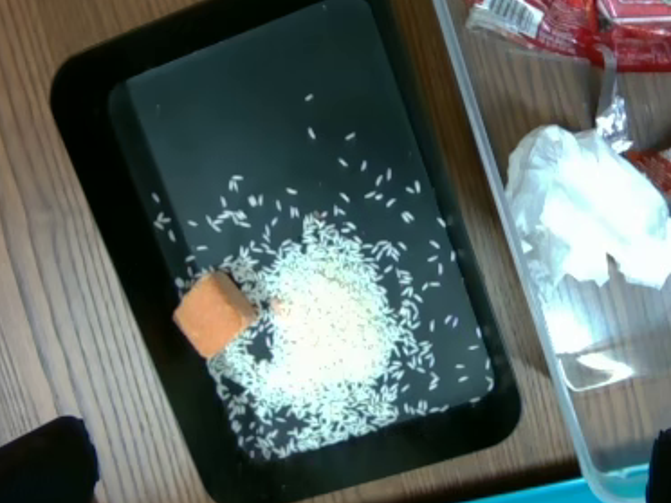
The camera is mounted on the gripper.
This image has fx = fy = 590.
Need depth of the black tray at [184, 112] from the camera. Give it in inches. approximately 13.3 inches
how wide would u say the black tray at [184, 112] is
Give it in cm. approximately 19.1 centimeters
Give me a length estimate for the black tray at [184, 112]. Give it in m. approximately 0.276 meters
